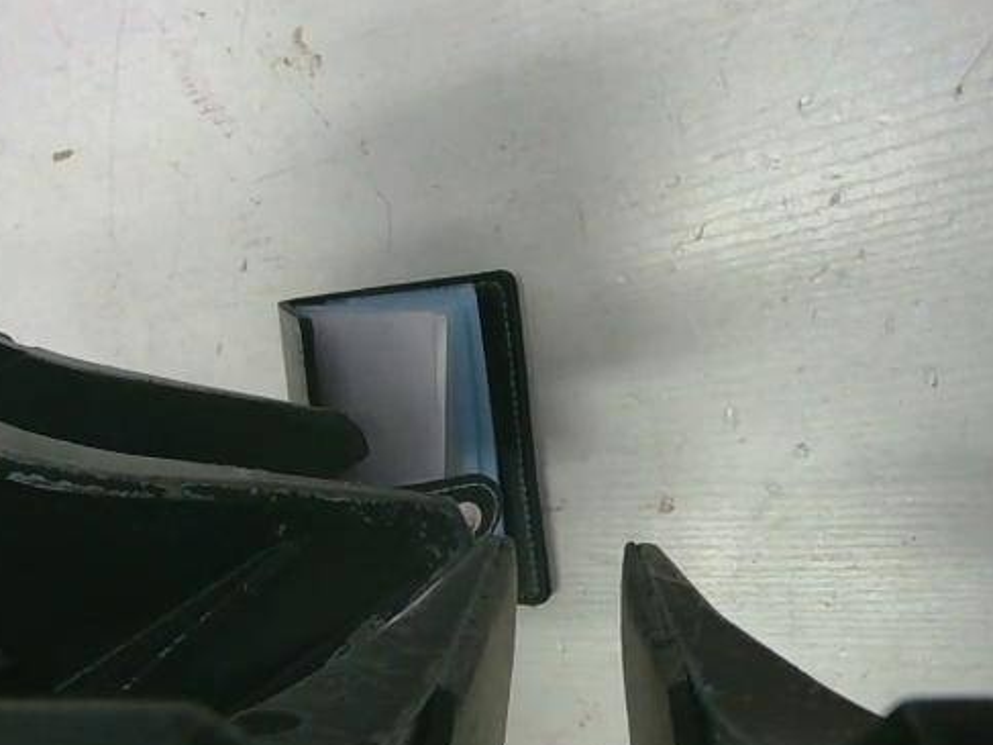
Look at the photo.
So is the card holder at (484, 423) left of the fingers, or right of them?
Left
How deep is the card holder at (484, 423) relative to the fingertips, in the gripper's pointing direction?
3.8 in
